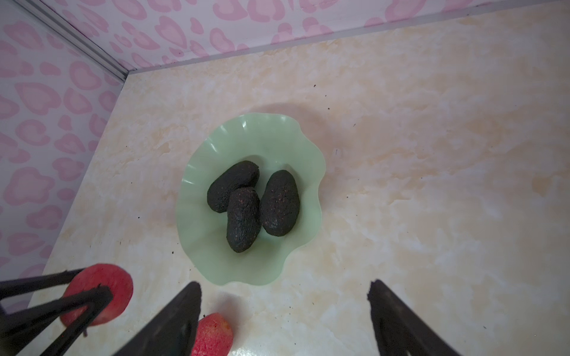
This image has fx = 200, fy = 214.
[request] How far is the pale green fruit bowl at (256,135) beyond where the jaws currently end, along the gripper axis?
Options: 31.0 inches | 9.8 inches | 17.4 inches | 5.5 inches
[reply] 9.8 inches
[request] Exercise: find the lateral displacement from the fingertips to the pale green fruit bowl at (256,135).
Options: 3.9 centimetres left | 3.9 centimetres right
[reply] 3.9 centimetres left
